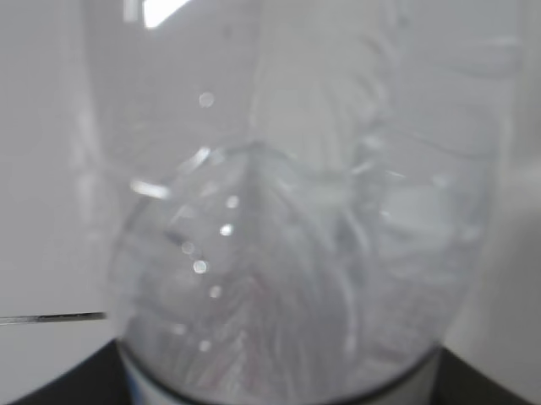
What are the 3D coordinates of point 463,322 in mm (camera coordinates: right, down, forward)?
(99, 69, 215)

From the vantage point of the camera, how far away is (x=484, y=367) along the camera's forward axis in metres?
0.199

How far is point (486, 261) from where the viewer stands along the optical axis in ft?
0.663

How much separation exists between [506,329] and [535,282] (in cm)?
2.9

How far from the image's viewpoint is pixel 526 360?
174 millimetres

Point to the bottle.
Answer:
(287, 278)

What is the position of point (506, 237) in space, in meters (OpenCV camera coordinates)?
(0.107, 0.022, 0.190)

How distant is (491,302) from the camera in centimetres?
19.6

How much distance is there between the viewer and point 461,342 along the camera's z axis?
0.710 ft

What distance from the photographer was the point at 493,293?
196 mm

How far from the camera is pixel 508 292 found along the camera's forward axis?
186mm

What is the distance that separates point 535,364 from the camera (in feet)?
0.552
